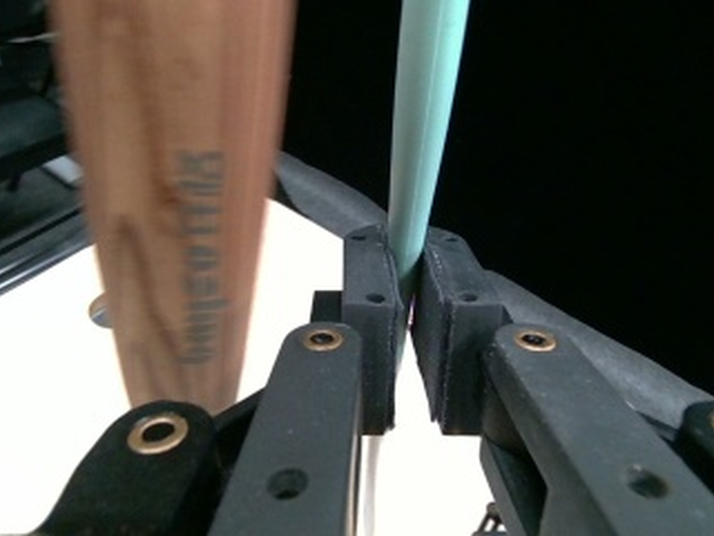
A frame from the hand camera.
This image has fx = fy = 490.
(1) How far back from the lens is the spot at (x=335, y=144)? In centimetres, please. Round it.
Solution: The depth is 163 cm.
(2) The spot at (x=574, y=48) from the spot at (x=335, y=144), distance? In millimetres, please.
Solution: That's roughly 796 mm.
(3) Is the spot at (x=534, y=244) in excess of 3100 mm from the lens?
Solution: no
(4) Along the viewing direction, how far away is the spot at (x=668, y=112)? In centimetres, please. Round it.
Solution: Depth: 104 cm.
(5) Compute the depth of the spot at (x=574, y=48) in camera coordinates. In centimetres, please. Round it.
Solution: Approximately 107 cm.
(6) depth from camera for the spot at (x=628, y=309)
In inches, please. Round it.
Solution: 54 in, roughly.
